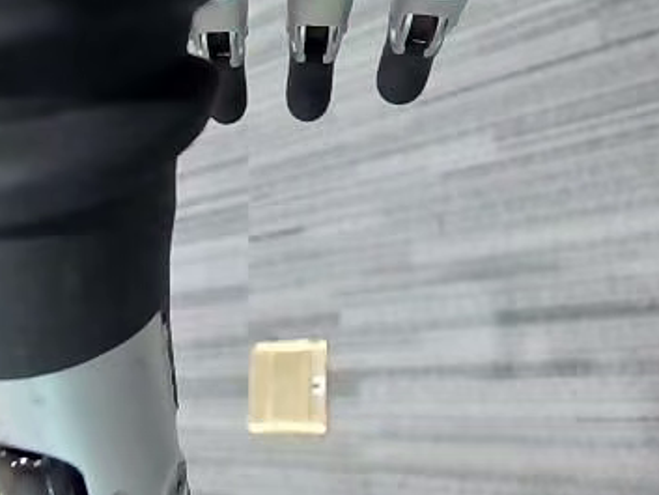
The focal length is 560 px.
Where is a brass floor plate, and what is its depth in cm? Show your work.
Pixel: (288, 387)
Endpoints: (288, 340), (288, 434)
Apparent size = 434 − 340 = 94 px
Real size ≈ 11.3 cm
Depth = focal length × real size ÷ apparent size = 560 × 11.3 ÷ 94 = 67.3 cm
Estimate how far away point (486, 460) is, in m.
0.57
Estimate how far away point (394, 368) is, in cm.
64.4
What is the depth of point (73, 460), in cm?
6.9
